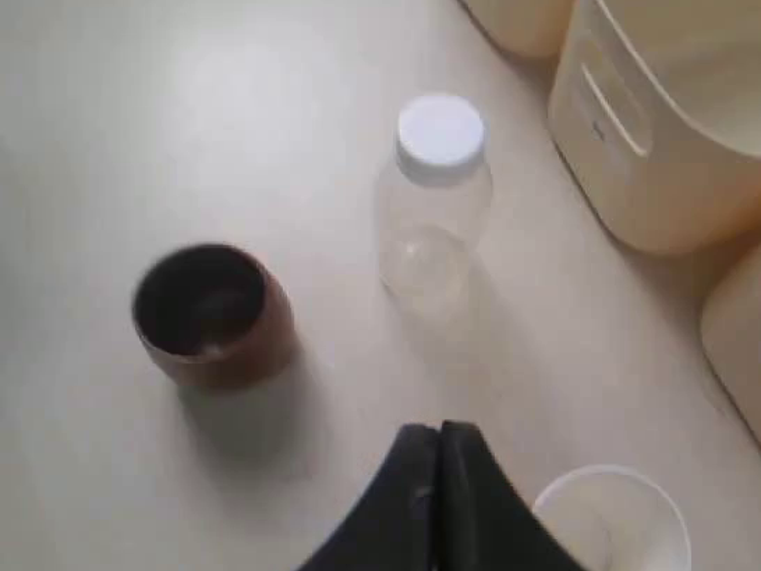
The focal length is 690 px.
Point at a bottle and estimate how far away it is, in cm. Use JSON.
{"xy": [435, 194], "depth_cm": 30.9}
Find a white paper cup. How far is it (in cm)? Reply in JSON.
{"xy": [613, 542], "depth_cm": 37.8}
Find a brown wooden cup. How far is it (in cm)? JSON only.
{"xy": [212, 314], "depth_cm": 38.3}
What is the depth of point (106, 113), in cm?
46.7
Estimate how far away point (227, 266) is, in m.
0.36
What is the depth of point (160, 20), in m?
0.50
